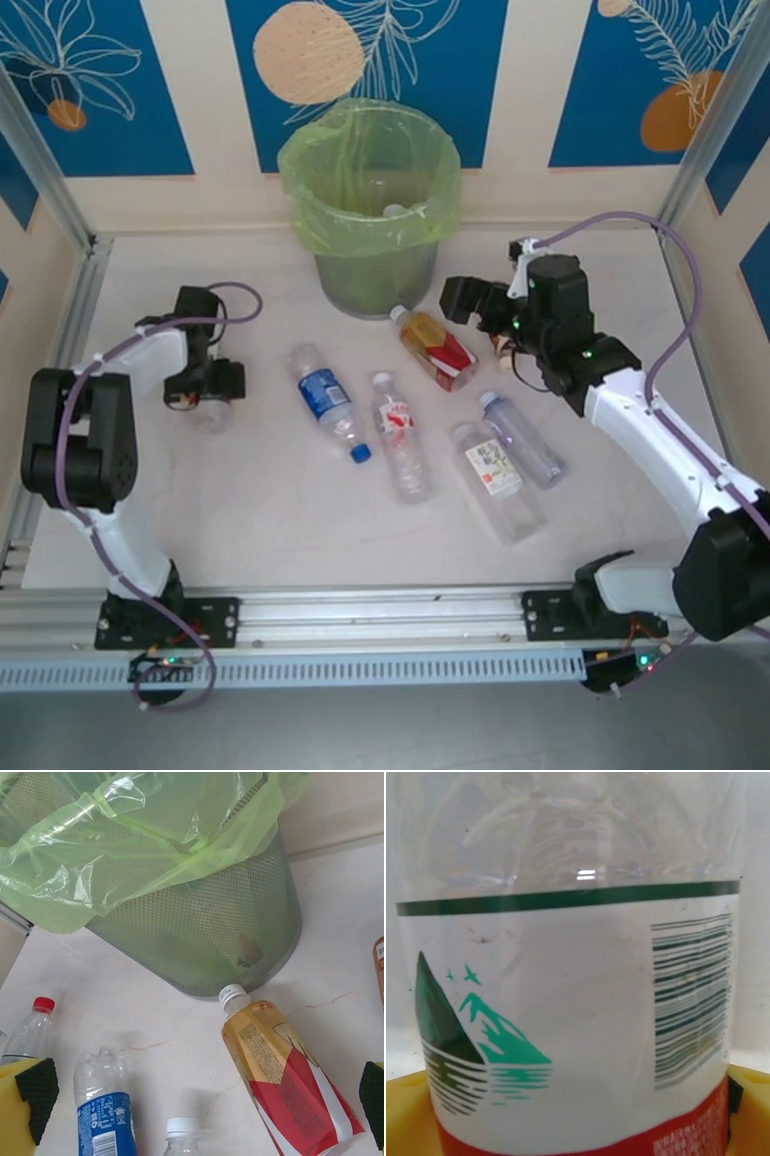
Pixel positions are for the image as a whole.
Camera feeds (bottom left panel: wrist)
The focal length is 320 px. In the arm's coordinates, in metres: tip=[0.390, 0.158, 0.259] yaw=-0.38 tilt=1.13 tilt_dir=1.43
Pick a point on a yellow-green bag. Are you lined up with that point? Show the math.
Yellow-green bag: pixel (177, 852)
Going straight down, the gripper lands at: (316, 1136)
Offset right in the image ≈ -0.024 m
Offset up in the image ≈ 0.135 m
Image right, in the arm's axes = (cos(yaw), sin(yaw)) = (cos(-0.38), sin(-0.38)) = (0.929, -0.371)
Image up, in the arm's axes = (-sin(yaw), cos(yaw)) = (0.371, 0.929)
Move = offset right × image right + offset up × image up = -0.024 × (0.929, -0.371) + 0.135 × (0.371, 0.929) = (0.028, 0.134) m
New position = tip + move = (0.390, 0.158) + (0.028, 0.134) = (0.418, 0.292) m
Distance to move = √(0.028² + 0.134²) = 0.137 m
Lined up (within 0.02 m)? 0.137 ≥ 0.02, so no
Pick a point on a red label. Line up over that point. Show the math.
Red label: pixel (293, 1085)
Going straight down, the gripper lands at: (316, 1136)
Offset right in the image ≈ -0.011 m
Offset up in the image ≈ 0.038 m
Image right, in the arm's axes = (cos(yaw), sin(yaw)) = (cos(-0.38), sin(-0.38)) = (0.929, -0.371)
Image up, in the arm's axes = (-sin(yaw), cos(yaw)) = (0.371, 0.929)
Move = offset right × image right + offset up × image up = -0.011 × (0.929, -0.371) + 0.038 × (0.371, 0.929) = (0.004, 0.039) m
New position = tip + move = (0.390, 0.158) + (0.004, 0.039) = (0.394, 0.197) m
Distance to move = √(0.004² + 0.039²) = 0.039 m
Lined up to begin with (within 0.02 m)? 0.039 ≥ 0.02, so no
